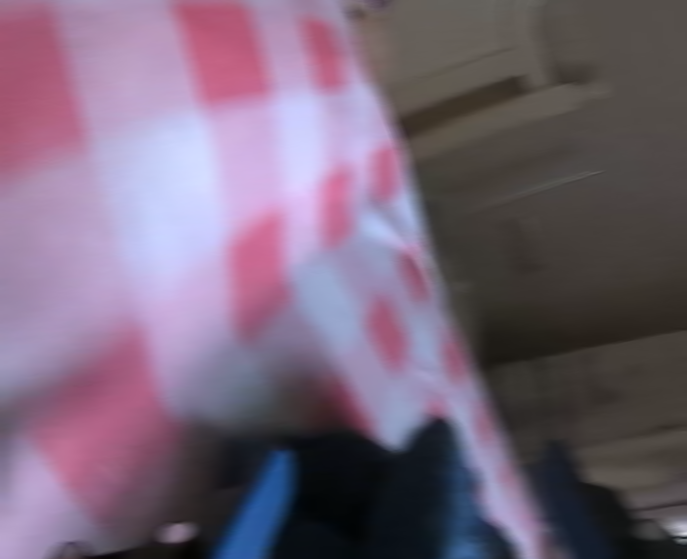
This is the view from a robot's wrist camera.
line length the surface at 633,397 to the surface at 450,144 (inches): 31.6
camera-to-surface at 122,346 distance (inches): 5.2
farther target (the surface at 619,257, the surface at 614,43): surface at 619,257
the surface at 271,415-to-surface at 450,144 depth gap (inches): 30.3
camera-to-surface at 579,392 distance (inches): 35.4
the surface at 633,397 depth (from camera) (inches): 32.7
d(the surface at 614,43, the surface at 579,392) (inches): 35.9
